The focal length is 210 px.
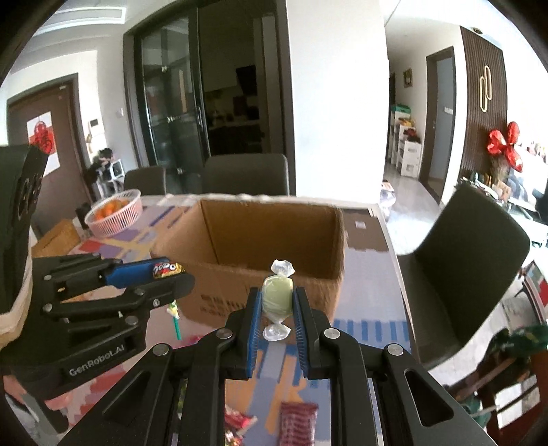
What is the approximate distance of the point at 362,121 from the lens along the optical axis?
42.82 inches

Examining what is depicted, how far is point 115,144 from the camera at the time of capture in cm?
159.5

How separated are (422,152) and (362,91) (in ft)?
8.02

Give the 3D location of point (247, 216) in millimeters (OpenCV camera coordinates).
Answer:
(-47, -32, 335)

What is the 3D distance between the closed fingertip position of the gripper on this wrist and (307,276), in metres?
0.26

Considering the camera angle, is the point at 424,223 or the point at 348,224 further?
the point at 424,223

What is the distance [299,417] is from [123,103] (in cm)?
240.3

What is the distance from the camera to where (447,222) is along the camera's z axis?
53.5 cm

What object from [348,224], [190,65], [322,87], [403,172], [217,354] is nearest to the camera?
[217,354]

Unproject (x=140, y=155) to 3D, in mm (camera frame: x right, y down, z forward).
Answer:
(-1338, -789, 1651)

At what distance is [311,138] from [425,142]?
2.54 meters

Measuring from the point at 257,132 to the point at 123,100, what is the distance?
2.18 meters

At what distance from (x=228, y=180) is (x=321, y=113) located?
2.516 feet

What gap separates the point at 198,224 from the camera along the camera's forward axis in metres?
0.34

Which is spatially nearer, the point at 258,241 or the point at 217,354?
the point at 217,354

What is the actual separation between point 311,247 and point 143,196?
870 millimetres

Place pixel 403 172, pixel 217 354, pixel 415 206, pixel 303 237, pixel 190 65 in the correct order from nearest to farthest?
pixel 217 354 < pixel 303 237 < pixel 190 65 < pixel 415 206 < pixel 403 172

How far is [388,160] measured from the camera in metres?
3.55

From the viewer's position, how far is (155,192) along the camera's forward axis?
849 millimetres

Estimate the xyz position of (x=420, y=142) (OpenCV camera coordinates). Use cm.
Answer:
(229.2, -150.2, 255.6)

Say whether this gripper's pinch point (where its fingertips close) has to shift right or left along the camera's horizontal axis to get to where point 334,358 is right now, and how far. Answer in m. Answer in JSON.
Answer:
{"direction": "right", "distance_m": 0.020}

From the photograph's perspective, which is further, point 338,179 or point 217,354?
point 338,179

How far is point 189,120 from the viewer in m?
1.46

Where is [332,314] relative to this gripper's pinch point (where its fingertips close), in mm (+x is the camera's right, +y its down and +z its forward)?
(57, 47, 80)

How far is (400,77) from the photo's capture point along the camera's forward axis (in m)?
2.79

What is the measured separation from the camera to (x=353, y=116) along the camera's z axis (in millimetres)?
1082

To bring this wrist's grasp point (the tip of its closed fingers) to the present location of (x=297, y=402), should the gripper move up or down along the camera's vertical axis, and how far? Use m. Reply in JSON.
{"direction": "down", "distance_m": 0.172}
